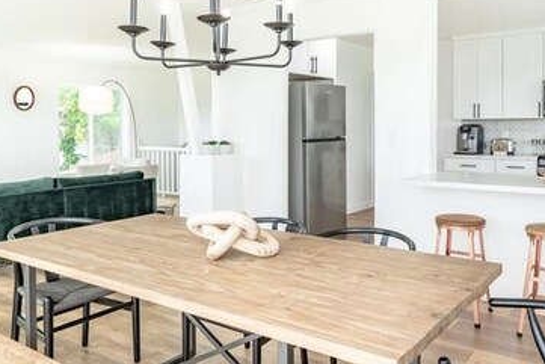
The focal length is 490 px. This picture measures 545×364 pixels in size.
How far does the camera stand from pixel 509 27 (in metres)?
5.34

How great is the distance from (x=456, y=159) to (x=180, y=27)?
11.7 feet

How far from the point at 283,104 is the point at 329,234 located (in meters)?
2.46

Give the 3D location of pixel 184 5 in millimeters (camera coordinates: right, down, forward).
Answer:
(-843, -1718, 4705)

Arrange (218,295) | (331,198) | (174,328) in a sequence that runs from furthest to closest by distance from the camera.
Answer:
1. (331,198)
2. (174,328)
3. (218,295)

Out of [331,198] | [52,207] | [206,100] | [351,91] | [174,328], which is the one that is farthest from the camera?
[206,100]

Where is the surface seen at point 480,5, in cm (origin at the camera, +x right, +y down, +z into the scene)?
(195, -165, 436)

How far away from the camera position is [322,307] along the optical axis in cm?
144

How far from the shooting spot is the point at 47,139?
27.4 ft

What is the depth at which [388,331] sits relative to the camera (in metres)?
1.26

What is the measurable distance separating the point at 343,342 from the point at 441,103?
552 centimetres

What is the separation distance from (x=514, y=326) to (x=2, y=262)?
14.5ft

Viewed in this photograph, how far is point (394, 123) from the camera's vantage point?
396 cm

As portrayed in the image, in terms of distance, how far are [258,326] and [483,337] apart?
2.14 metres

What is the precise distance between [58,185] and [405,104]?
3217 millimetres

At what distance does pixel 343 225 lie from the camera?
5.83 metres

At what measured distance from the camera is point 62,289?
8.75ft

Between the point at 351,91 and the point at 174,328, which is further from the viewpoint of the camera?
the point at 351,91

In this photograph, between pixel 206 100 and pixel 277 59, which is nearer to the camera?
pixel 277 59

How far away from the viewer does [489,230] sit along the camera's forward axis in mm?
3545

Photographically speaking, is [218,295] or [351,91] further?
[351,91]

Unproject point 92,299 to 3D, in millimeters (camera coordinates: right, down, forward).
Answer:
(-868, 563, 2545)

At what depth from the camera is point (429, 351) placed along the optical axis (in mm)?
2837
